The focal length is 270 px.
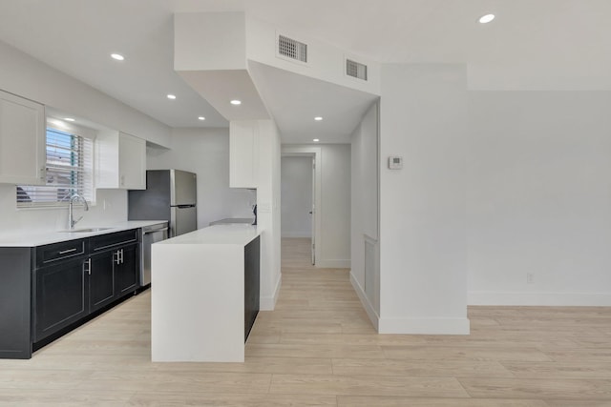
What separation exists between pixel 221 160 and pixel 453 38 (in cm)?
398

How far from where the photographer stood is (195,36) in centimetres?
185

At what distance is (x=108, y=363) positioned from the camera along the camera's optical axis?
211 centimetres

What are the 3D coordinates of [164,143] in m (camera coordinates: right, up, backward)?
(-2.46, 1.05, -4.74)

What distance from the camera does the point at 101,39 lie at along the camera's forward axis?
7.13ft

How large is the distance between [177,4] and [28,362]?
2.90 metres

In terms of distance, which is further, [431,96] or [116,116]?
[116,116]

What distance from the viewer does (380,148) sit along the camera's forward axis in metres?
2.65

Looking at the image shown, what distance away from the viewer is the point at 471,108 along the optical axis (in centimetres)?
322

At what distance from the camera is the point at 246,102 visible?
101 inches

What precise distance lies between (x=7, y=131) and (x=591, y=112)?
603 cm

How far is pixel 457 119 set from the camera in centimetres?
260

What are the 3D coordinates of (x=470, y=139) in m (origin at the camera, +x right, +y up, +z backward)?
(1.97, 0.76, -3.23)

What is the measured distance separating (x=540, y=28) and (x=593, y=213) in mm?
2463

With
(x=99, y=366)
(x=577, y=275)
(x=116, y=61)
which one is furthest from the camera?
(x=577, y=275)

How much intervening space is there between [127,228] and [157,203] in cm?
85

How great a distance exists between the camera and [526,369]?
6.75 feet

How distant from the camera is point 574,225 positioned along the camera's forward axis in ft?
10.5

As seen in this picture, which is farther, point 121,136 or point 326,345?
point 121,136

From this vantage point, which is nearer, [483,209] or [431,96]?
[431,96]

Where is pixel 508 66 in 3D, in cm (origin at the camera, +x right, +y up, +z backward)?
(196, 133, -262)

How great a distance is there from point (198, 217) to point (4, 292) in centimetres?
289

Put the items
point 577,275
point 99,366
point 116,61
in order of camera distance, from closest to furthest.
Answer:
point 99,366, point 116,61, point 577,275
